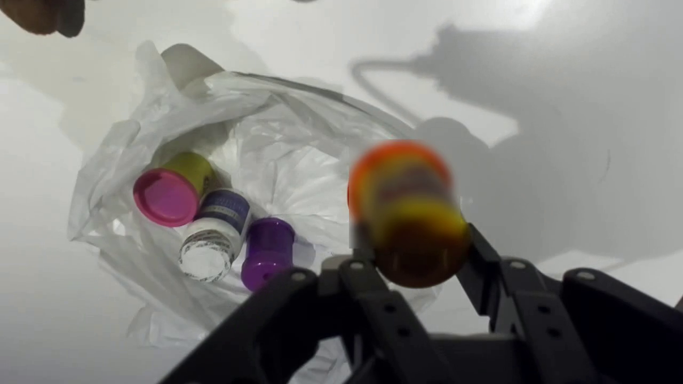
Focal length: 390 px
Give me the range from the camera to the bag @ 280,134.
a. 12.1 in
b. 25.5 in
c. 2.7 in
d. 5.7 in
a. 12.1 in
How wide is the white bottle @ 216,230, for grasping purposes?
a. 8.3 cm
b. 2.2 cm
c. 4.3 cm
c. 4.3 cm
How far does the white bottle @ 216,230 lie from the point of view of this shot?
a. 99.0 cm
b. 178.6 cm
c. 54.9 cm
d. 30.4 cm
d. 30.4 cm
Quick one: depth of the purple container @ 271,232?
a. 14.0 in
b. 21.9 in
a. 14.0 in
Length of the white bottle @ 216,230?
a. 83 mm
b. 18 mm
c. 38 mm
a. 83 mm
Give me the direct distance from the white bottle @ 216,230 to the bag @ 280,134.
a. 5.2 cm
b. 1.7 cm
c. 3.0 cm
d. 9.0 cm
d. 9.0 cm
